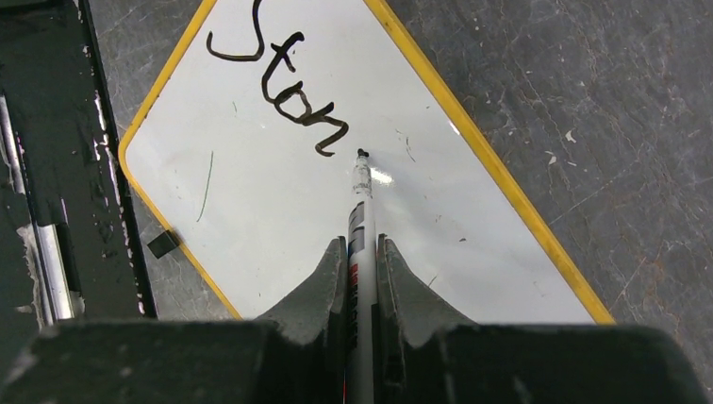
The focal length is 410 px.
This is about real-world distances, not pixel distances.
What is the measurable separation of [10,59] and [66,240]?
5.31 inches

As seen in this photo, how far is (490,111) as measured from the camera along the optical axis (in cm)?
32.8

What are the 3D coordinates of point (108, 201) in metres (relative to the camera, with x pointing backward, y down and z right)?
(-0.306, 0.000, -0.183)

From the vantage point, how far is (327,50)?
0.584ft

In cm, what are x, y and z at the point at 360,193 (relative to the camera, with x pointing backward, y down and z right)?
(-16.4, -0.3, 0.2)

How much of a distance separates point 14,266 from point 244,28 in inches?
9.92

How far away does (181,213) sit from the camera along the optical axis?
0.27 metres

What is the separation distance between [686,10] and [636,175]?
0.15 m

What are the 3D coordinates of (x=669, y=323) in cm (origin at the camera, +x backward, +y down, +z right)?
(-33.6, 10.3, 26.7)

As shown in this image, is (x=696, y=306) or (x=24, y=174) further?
(x=696, y=306)

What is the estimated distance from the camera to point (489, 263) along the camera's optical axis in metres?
0.19

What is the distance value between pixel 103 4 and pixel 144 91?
0.07 meters

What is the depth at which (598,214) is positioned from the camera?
1.093 feet

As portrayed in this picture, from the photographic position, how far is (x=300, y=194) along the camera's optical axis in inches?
8.71

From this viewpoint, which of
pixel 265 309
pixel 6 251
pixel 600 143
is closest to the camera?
pixel 265 309

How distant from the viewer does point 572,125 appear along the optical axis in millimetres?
333

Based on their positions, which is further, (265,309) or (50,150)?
(50,150)

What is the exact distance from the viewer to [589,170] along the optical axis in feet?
1.09

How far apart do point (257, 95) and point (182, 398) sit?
0.632 ft

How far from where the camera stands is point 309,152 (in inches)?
8.14

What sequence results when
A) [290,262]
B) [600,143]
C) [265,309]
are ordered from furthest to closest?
[600,143]
[265,309]
[290,262]

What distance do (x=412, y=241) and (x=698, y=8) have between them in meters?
0.36

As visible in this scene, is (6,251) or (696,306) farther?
(696,306)
